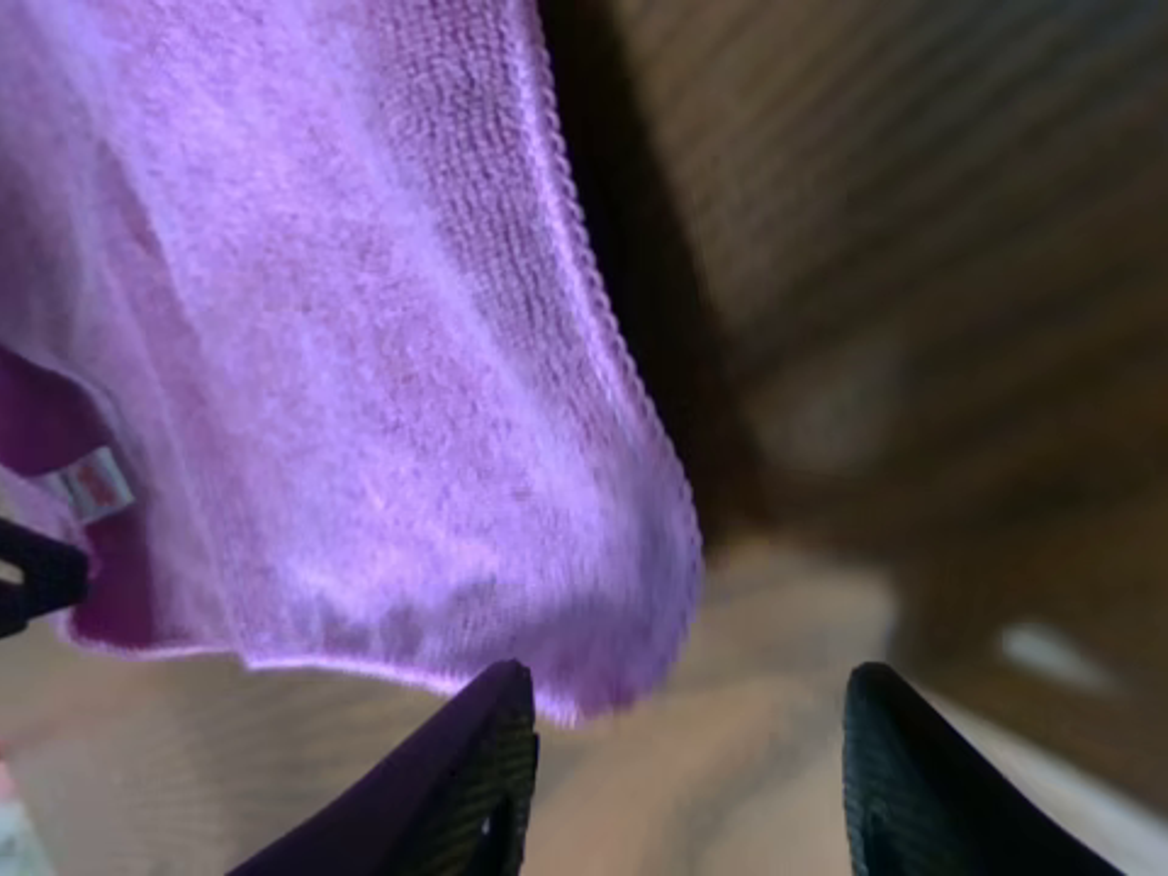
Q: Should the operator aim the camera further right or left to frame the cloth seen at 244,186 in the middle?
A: Left
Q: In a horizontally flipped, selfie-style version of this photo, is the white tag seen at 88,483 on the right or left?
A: Right
